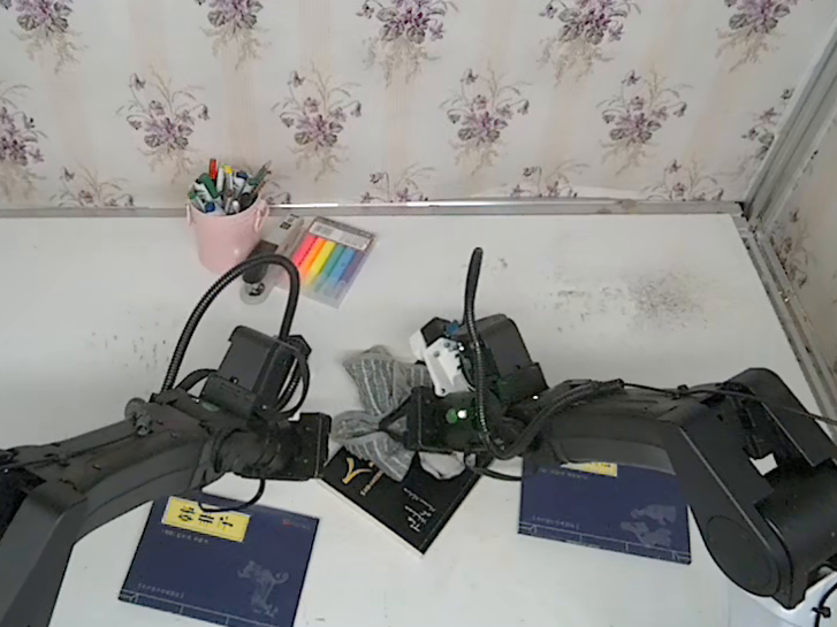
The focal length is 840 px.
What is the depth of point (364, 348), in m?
1.076
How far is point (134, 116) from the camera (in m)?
1.165
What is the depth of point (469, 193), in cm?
128.4
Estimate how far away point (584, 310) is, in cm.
112.6
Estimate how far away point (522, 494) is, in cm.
94.6
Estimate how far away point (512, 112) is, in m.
1.184
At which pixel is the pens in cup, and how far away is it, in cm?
(223, 190), 112.7 cm
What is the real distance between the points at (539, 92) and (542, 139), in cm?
8.6
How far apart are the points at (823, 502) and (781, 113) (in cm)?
79.5
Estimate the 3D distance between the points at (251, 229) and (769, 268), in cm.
75.9
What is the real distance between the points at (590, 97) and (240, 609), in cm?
79.9
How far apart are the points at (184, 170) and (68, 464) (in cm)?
75.5
